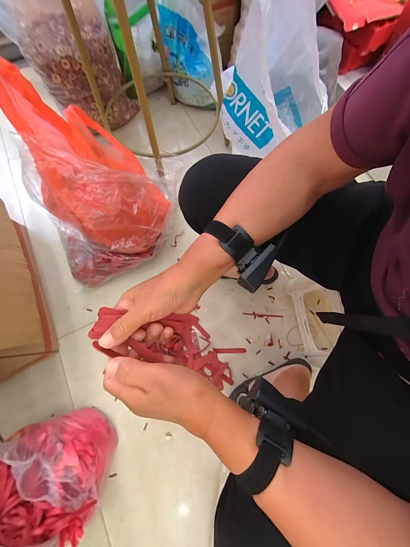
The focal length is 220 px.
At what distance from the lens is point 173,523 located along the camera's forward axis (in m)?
0.632

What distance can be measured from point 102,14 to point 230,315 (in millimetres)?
1089

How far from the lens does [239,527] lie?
0.936 ft

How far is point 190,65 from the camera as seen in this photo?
82.6 cm

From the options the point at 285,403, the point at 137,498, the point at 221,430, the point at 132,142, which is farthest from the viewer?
the point at 132,142

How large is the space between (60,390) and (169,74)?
122.4cm

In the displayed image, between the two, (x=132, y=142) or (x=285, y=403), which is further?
(x=132, y=142)

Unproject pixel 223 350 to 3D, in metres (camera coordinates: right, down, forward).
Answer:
(0.063, 0.246, 0.726)

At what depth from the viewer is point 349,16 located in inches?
22.77

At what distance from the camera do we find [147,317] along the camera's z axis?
0.266m

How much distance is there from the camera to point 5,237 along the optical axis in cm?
63.0

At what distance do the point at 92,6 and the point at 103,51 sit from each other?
0.353 feet

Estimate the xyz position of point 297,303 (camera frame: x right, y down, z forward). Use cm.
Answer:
(29.2, 9.2, 68.7)

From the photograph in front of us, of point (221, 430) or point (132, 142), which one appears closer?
point (221, 430)

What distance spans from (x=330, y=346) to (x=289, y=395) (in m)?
0.268

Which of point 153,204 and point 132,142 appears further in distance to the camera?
point 132,142

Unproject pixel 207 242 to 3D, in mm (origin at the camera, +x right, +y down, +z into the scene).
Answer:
(4, -40, 276)

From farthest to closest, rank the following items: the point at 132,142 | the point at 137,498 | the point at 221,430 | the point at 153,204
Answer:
the point at 132,142, the point at 137,498, the point at 153,204, the point at 221,430

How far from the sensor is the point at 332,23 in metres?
0.663

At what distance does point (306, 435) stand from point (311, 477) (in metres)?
0.053

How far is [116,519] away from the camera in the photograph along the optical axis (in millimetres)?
632

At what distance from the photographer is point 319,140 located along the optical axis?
24.3cm

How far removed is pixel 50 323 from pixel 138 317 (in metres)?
0.651
